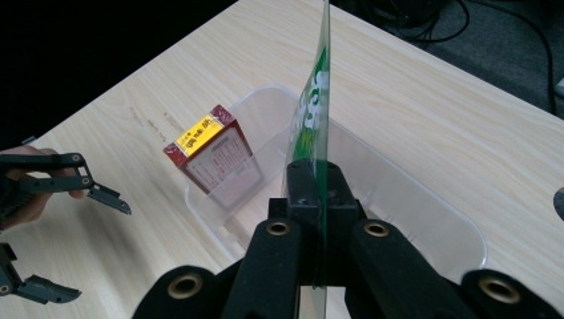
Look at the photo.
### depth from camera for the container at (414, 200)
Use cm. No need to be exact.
About 23 centimeters

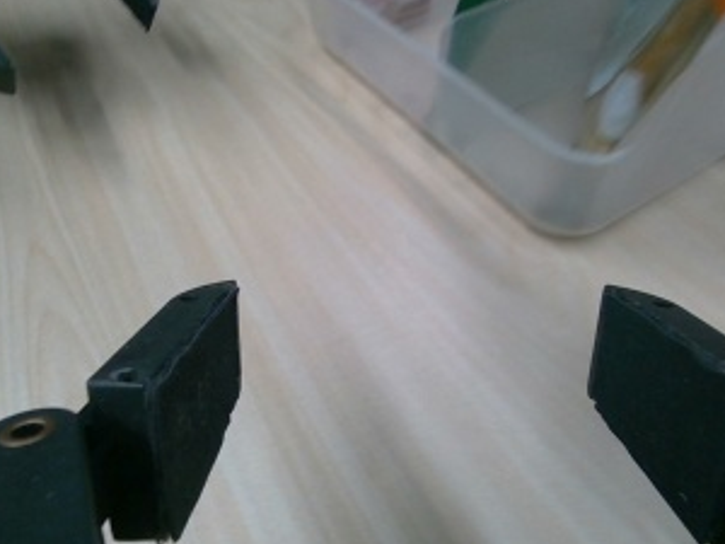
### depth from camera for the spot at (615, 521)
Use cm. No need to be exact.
About 15 centimeters

